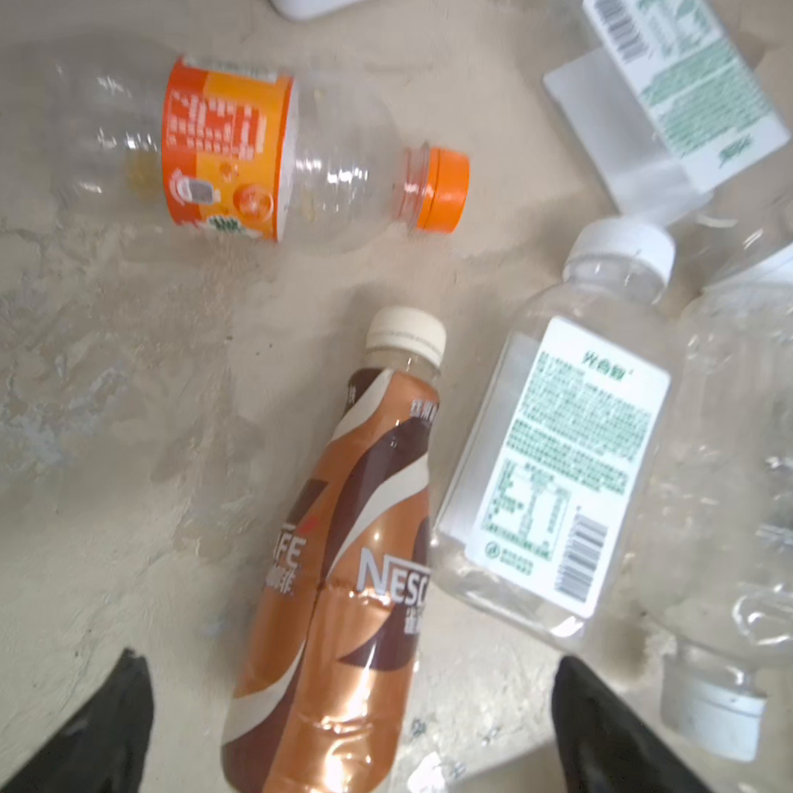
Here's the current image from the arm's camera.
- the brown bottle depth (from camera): 15.7cm.
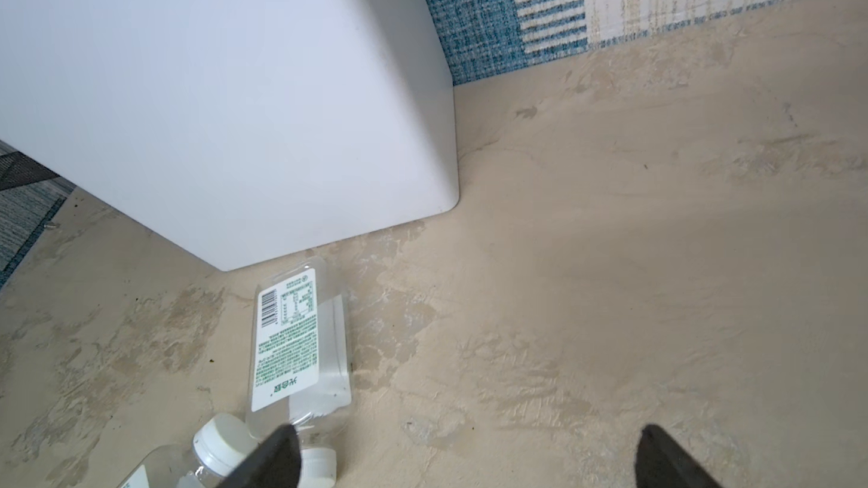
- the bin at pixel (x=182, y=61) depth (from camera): 23.1cm.
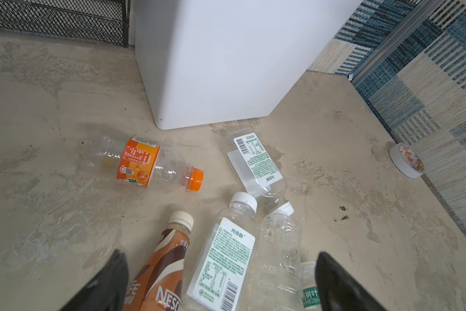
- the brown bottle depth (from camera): 22.5cm.
